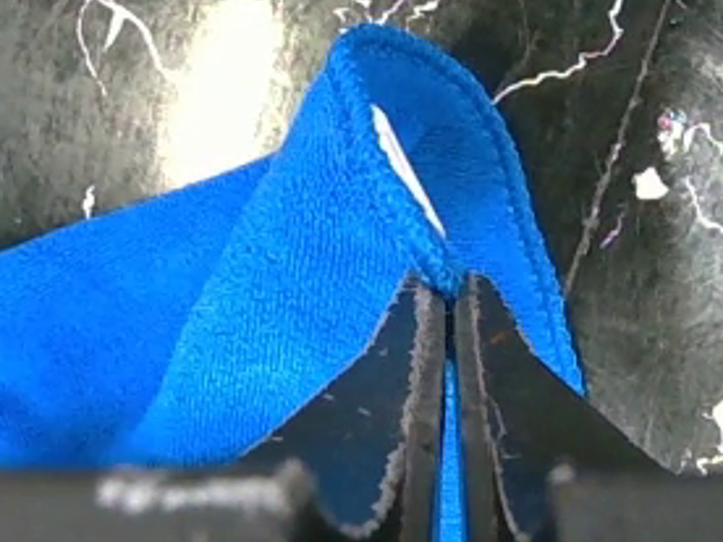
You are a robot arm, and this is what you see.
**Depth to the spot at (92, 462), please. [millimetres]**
238 mm

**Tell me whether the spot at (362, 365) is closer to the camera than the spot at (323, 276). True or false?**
true

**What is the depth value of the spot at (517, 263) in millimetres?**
199 mm

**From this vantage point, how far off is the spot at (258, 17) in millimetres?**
215 mm

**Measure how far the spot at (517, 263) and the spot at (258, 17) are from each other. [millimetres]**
75 mm

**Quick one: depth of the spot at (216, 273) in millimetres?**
214 mm

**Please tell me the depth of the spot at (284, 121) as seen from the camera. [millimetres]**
218 mm

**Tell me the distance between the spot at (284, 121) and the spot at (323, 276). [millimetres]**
43 mm

